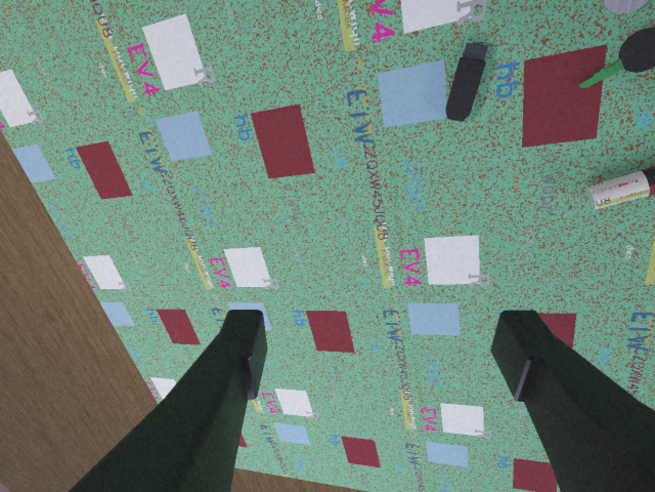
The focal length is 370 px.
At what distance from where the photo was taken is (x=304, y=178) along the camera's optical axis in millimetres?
334

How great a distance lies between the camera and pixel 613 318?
317mm

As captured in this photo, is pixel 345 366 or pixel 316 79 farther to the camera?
pixel 345 366

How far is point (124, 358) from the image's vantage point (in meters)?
1.989

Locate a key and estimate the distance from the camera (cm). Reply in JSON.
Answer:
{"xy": [629, 56], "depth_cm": 23.0}

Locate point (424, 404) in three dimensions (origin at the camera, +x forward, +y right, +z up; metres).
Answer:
(0.429, 0.112, -0.182)

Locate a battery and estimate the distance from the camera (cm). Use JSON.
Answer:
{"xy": [622, 189], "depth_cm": 25.3}

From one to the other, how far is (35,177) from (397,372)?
0.469 m

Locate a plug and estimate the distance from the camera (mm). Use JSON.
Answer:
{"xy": [466, 82], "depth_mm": 256}

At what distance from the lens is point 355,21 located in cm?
26.4

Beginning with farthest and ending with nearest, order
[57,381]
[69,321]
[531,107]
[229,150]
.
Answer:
1. [57,381]
2. [69,321]
3. [229,150]
4. [531,107]

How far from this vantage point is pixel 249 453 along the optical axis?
589 mm

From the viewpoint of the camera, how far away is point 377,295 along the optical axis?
1.226 ft

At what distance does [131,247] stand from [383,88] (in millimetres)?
337

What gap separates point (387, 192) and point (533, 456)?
0.352 m

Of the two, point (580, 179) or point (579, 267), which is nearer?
point (580, 179)

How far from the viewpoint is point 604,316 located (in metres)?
0.318

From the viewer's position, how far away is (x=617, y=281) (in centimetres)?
30.1

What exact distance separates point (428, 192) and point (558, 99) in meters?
0.107

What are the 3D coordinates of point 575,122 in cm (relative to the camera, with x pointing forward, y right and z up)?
(25.7, 17.2, 8.5)
